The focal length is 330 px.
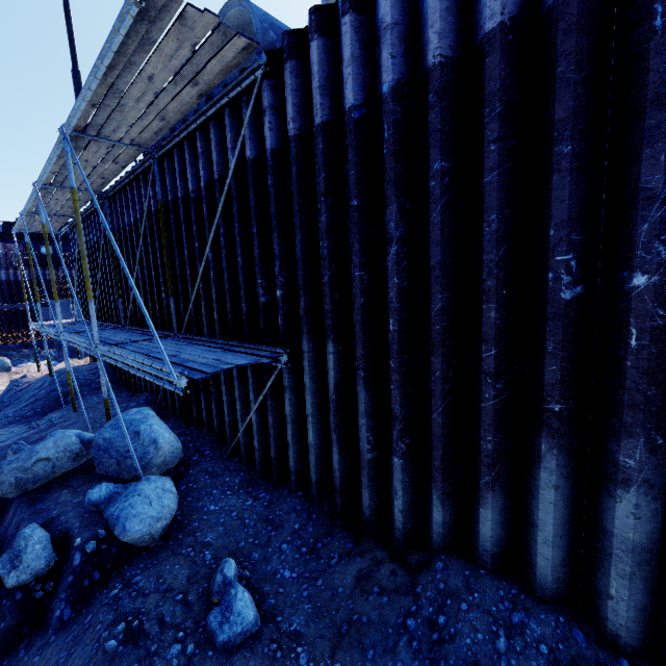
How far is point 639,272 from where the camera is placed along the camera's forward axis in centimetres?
227

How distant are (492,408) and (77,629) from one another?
5278mm

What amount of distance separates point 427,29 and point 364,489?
16.3ft

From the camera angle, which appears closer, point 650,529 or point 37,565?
point 650,529

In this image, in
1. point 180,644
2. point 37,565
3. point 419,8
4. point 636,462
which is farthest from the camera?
point 37,565

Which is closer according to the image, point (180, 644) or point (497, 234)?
point (497, 234)

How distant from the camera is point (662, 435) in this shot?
238 centimetres

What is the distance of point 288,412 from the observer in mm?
5230

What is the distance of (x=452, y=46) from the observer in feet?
9.66

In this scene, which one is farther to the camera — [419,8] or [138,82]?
[138,82]

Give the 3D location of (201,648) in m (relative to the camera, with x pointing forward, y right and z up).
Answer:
(3.34, -1.32, -3.17)

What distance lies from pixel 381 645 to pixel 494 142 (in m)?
4.57

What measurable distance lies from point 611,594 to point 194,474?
6.09m

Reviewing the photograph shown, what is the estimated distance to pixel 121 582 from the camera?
4211mm

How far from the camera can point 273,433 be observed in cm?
562

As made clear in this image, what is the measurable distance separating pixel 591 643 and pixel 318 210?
16.2 feet

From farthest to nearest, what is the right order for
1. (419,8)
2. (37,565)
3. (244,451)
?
(244,451) → (37,565) → (419,8)

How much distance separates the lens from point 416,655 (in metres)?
2.92

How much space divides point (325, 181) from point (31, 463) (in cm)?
671

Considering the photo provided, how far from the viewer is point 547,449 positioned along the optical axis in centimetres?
280

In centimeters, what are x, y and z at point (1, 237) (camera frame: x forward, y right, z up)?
(3481, -3465, 995)

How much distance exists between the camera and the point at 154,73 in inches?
181

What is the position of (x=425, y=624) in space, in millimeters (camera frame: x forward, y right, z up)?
(3084, 853, -2703)
